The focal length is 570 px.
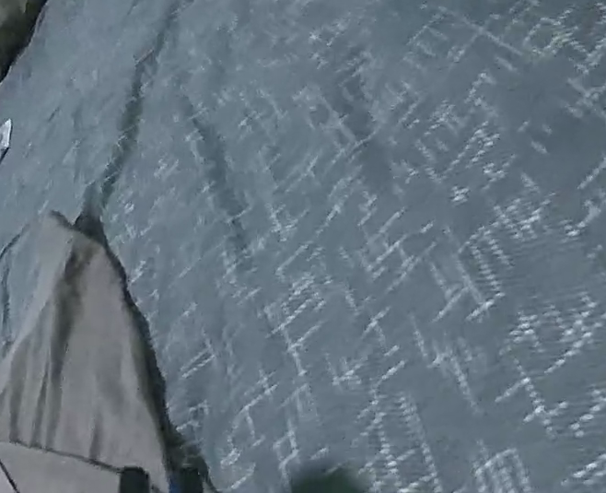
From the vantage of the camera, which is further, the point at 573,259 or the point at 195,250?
the point at 195,250

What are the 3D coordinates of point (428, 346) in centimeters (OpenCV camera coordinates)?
(2.8, 2.1, 12.3)

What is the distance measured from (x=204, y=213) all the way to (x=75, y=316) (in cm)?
8.7

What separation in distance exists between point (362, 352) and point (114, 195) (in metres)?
0.204

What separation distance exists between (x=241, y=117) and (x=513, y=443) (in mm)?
173

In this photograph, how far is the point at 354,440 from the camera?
126 mm

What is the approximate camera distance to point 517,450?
0.315 ft

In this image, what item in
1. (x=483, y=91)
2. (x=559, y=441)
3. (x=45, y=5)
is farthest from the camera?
(x=45, y=5)

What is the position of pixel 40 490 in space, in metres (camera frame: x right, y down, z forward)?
(-0.109, 0.104, 0.207)

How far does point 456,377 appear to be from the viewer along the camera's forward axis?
4.49 inches

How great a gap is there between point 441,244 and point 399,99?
0.169 ft

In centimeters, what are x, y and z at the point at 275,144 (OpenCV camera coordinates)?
(-0.9, -3.7, 20.2)

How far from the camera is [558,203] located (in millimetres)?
110

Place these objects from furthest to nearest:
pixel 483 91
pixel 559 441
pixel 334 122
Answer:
pixel 334 122
pixel 483 91
pixel 559 441

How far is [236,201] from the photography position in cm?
20.7

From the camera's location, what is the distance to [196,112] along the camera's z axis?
0.873 ft

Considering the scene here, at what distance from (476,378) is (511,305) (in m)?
0.016

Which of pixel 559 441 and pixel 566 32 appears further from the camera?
pixel 566 32

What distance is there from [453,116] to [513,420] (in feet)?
0.257

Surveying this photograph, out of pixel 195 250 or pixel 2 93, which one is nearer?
pixel 195 250

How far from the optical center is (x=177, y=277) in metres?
0.217

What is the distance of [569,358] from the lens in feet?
0.314

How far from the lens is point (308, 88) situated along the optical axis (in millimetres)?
201
